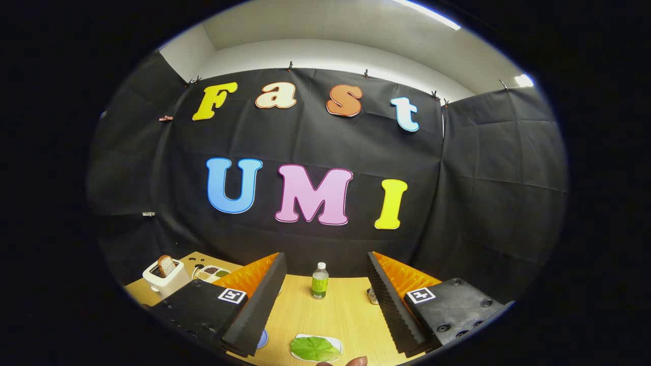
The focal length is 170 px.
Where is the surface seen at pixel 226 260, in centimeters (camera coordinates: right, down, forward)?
(-61.0, 47.5, 75.8)

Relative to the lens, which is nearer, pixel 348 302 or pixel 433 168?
pixel 348 302

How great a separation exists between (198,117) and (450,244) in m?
1.732

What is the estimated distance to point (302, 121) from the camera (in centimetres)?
80.0

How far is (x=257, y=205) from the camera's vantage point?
769mm

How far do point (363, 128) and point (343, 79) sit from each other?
0.459m

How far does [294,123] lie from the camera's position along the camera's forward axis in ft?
2.609

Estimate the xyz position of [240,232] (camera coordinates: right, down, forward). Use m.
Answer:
(-0.471, 0.259, 0.762)

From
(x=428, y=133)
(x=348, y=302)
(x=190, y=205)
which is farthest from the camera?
(x=428, y=133)

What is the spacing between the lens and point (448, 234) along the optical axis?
69.2 cm

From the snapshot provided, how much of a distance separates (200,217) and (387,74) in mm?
1717

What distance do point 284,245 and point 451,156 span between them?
109.1 cm

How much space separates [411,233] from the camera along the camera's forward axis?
844 mm

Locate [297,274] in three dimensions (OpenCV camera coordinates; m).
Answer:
(-0.174, 0.529, 0.784)

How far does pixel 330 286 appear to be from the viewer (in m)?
0.642

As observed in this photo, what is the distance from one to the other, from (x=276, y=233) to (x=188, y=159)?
0.750 m

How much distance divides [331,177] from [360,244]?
0.426 metres

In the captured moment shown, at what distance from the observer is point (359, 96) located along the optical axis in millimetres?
864

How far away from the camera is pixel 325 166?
31.78 inches

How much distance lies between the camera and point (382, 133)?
0.842 metres

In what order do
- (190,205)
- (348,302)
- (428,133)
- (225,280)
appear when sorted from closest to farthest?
(225,280), (348,302), (190,205), (428,133)

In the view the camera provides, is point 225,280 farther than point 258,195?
No

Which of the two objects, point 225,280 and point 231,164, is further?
point 231,164
